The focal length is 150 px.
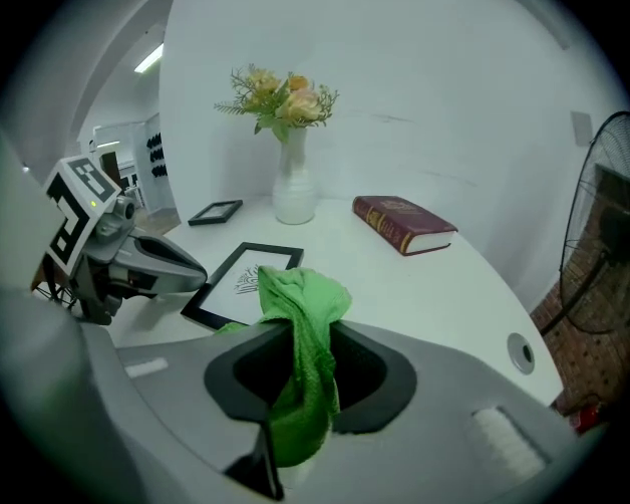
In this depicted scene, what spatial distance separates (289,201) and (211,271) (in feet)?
0.636

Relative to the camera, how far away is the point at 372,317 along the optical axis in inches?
6.11

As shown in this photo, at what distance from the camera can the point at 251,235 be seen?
0.963ft

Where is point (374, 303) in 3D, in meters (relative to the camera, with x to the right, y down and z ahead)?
(0.072, 0.062, 0.171)

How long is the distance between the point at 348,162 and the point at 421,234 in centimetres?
34.3

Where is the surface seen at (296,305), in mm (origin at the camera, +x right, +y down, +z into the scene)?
(-13, 37, 100)

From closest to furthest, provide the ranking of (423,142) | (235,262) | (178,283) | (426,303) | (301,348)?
1. (301,348)
2. (178,283)
3. (426,303)
4. (235,262)
5. (423,142)

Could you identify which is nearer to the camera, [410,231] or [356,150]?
[410,231]

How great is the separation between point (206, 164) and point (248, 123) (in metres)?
0.252

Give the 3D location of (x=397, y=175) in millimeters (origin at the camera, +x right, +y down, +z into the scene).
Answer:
(276, -254, 435)

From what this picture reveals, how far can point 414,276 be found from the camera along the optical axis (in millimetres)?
207

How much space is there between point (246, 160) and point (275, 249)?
44.8cm

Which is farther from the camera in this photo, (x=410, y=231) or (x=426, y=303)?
(x=410, y=231)

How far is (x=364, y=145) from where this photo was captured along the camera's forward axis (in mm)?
402

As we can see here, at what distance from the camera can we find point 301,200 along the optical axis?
0.979 feet

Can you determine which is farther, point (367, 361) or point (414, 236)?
point (414, 236)

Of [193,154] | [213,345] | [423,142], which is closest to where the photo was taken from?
[213,345]

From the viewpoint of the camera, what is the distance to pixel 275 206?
0.324 m

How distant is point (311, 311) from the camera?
0.097 m

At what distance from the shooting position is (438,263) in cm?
23.2

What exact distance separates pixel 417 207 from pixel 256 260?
1.306ft

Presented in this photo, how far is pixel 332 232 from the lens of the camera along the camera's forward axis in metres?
0.311

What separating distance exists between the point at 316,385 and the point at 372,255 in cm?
21.1
